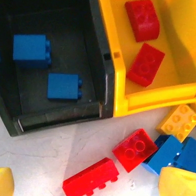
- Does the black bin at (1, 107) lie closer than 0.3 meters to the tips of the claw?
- yes
